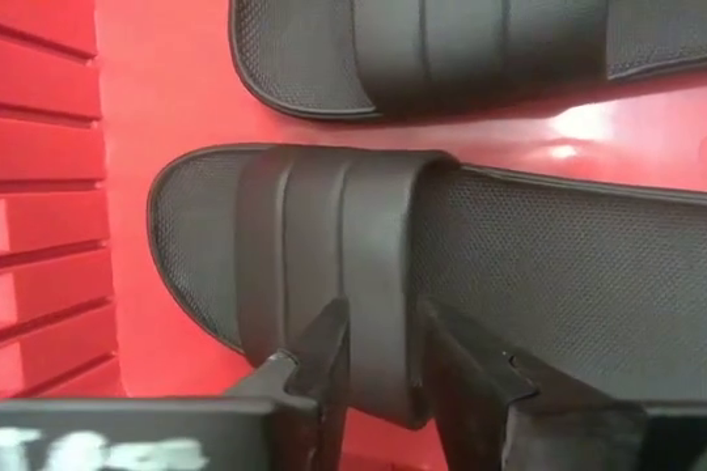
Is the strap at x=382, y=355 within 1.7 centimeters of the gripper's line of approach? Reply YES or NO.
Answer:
NO.
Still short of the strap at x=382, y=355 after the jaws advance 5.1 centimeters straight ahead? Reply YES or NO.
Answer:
NO.
